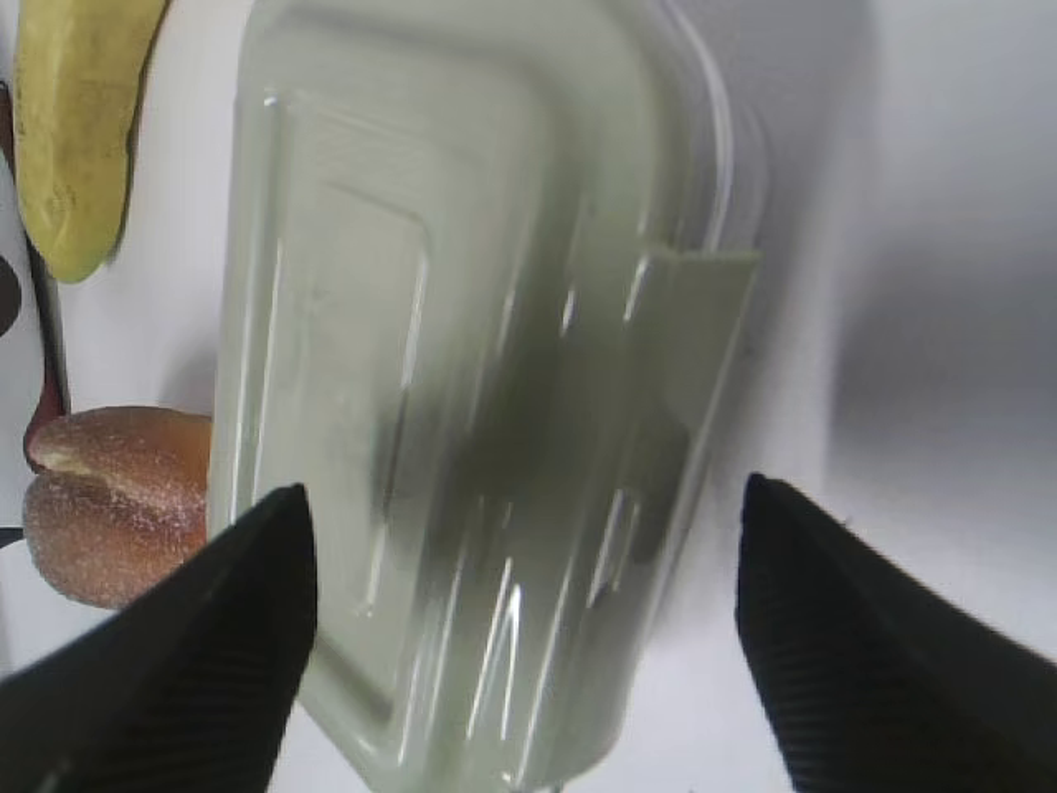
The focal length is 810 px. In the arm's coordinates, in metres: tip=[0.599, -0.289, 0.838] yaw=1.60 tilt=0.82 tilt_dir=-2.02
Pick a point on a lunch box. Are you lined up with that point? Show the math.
Lunch box: at (461, 380)
Going straight down, the gripper lands at: (524, 536)
Error right in the image ≈ -0.002 m
Error up in the image ≈ 0.024 m
Image right, in the arm's axes = (cos(yaw), sin(yaw)) = (cos(1.60), sin(1.60)) = (-0.029, 1.000)
Image up, in the arm's axes = (-sin(yaw), cos(yaw)) = (-1.000, -0.029)
Move = error right · image right + error up · image up = -0.002 · (-0.029, 1.000) + 0.024 · (-1.000, -0.029) = (-0.024, -0.003) m
New position = tip + move = (0.599, -0.289) + (-0.024, -0.003) = (0.575, -0.292) m
Length of the move = √((-0.024)² + (-0.003)²) = 0.024 m
Lined up (within 0.02 m)? 0.024 ≥ 0.02, so no
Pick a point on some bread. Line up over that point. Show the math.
Bread: at (114, 494)
Going straight down, the gripper lands at: (524, 536)
Error right in the image ≈ -0.169 m
Error up in the image ≈ -0.022 m, after correcting for the viewing angle (in raw pixels, the point is above the landing spot)
Image right, in the arm's axes = (cos(yaw), sin(yaw)) = (cos(1.60), sin(1.60)) = (-0.029, 1.000)
Image up, in the arm's axes = (-sin(yaw), cos(yaw)) = (-1.000, -0.029)
Move = error right · image right + error up · image up = -0.169 · (-0.029, 1.000) + (-0.022) · (-1.000, -0.029) = (0.027, -0.168) m
New position = tip + move = (0.599, -0.289) + (0.027, -0.168) = (0.626, -0.457) m
Length of the move = √(0.027² + (-0.168)²) = 0.170 m
Already lined up (within 0.02 m)? 0.170 ≥ 0.02, so no
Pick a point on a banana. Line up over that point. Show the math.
Banana: at (75, 131)
Going straight down, the gripper lands at: (524, 536)
Error right in the image ≈ -0.238 m
Error up in the image ≈ 0.095 m
Image right, in the arm's axes = (cos(yaw), sin(yaw)) = (cos(1.60), sin(1.60)) = (-0.029, 1.000)
Image up, in the arm's axes = (-sin(yaw), cos(yaw)) = (-1.000, -0.029)
Move = error right · image right + error up · image up = -0.238 · (-0.029, 1.000) + 0.095 · (-1.000, -0.029) = (-0.088, -0.241) m
New position = tip + move = (0.599, -0.289) + (-0.088, -0.241) = (0.511, -0.530) m
Length of the move = √((-0.088)² + (-0.241)²) = 0.257 m
Already lined up (within 0.02 m)? 0.257 ≥ 0.02, so no
